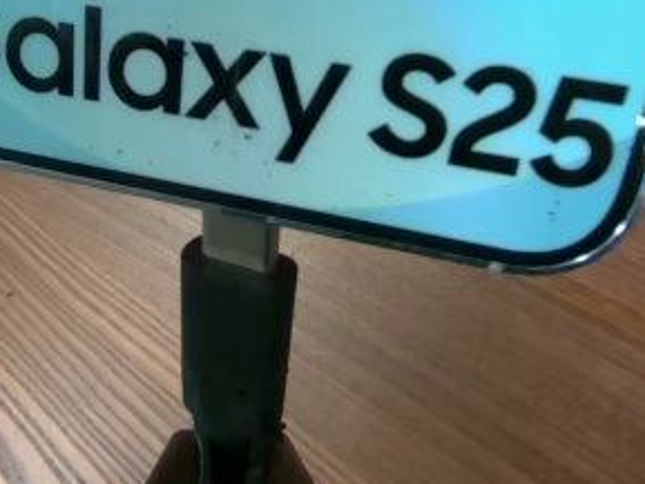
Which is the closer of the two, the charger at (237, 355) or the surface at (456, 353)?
The charger at (237, 355), it seems.
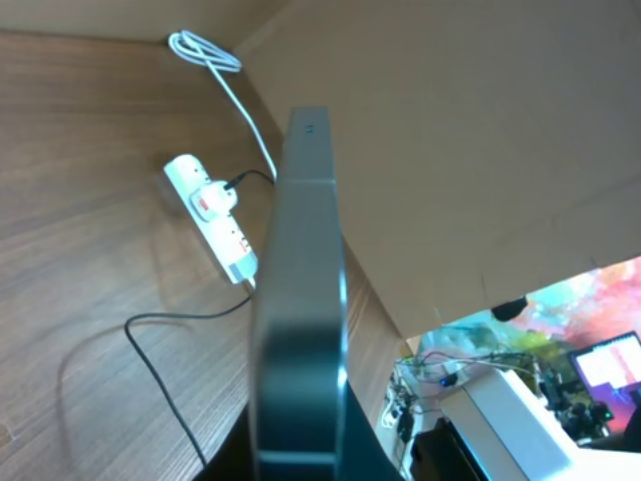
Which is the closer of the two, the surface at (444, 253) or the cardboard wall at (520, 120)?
The cardboard wall at (520, 120), it seems.
